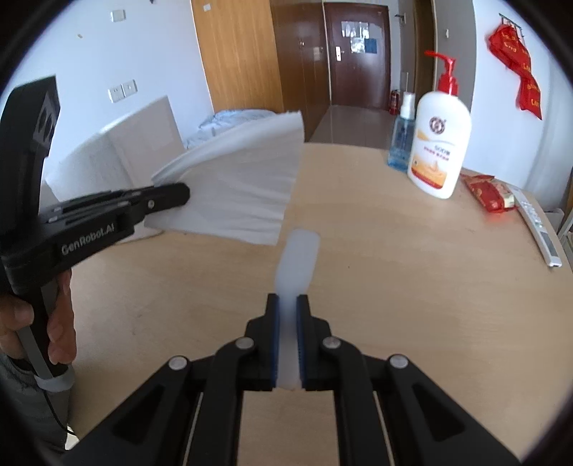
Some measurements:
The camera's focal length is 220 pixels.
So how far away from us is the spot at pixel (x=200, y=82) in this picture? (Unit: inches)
46.9
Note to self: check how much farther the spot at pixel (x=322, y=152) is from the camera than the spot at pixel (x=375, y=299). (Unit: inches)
7.4
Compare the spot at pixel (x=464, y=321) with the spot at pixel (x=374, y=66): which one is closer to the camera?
spot at pixel (x=464, y=321)
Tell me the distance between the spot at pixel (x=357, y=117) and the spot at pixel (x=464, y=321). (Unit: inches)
130.8
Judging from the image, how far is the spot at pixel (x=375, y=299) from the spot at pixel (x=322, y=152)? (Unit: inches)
11.0
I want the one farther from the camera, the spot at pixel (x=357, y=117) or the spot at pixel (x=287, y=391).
spot at pixel (x=357, y=117)
